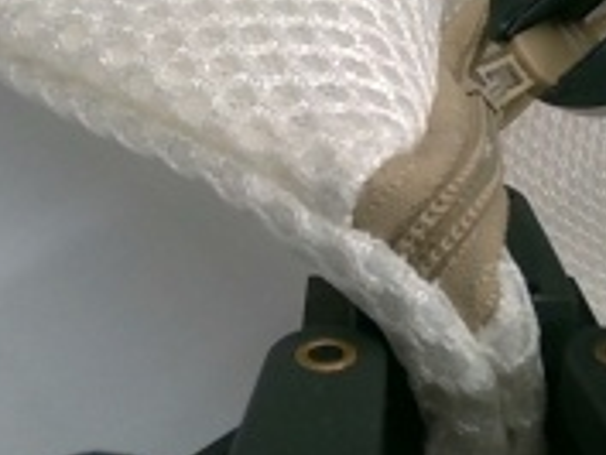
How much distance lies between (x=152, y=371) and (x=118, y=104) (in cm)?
5.3

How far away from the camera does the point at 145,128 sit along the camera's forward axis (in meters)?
0.079

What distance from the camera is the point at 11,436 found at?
0.107m

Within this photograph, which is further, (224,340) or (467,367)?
(224,340)

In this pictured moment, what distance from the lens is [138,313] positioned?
0.123 metres

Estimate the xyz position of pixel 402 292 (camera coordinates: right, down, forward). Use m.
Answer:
(0.010, 0.006, 0.071)

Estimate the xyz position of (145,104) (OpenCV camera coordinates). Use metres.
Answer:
(-0.016, -0.013, 0.079)

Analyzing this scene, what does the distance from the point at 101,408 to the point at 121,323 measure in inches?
0.55

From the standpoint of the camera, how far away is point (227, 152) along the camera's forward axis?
0.250ft

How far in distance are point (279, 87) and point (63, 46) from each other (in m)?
0.025

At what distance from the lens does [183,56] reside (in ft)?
0.262

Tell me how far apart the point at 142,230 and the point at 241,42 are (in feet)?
0.186

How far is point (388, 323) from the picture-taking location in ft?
0.237

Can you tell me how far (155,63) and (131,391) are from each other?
57 millimetres

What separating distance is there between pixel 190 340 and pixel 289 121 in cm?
5.8

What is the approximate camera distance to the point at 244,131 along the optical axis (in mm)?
76

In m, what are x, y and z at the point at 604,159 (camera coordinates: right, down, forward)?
(0.075, -0.017, 0.180)

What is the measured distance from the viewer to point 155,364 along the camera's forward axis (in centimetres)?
12.0

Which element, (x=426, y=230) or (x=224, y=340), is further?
(x=224, y=340)

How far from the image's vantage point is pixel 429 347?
0.071 meters
